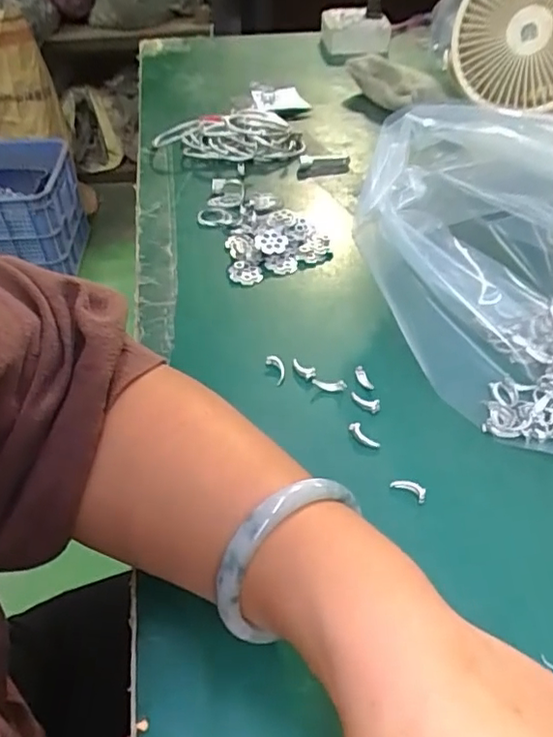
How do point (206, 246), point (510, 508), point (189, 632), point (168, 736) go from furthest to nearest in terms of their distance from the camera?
point (206, 246) > point (510, 508) > point (189, 632) > point (168, 736)

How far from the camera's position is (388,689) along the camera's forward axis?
0.533 feet

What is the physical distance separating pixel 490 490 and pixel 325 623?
16.7 cm

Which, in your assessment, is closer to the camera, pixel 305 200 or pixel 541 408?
pixel 541 408

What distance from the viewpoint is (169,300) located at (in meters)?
0.414

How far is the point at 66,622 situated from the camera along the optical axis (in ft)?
1.431

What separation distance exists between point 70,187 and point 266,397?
1.402m

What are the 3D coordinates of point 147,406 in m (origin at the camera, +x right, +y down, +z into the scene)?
(-0.056, 0.017, 0.249)

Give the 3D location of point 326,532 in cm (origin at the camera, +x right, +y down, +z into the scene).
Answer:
(1.7, 5.7, 19.8)

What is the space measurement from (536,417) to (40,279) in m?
0.285

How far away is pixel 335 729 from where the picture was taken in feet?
0.759

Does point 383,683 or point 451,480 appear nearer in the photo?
point 383,683

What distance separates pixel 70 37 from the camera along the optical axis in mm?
1503

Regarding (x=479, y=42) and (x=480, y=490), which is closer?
(x=480, y=490)

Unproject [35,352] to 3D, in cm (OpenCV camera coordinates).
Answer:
(-10.1, -0.7, 23.7)

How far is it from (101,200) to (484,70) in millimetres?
1492

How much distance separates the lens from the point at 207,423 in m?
0.245

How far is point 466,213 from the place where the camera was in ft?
1.404

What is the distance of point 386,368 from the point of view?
0.382m

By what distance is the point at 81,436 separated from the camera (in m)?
0.235

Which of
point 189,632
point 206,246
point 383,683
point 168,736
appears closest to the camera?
point 383,683

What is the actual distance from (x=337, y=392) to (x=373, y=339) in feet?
0.197

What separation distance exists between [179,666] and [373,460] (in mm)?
146
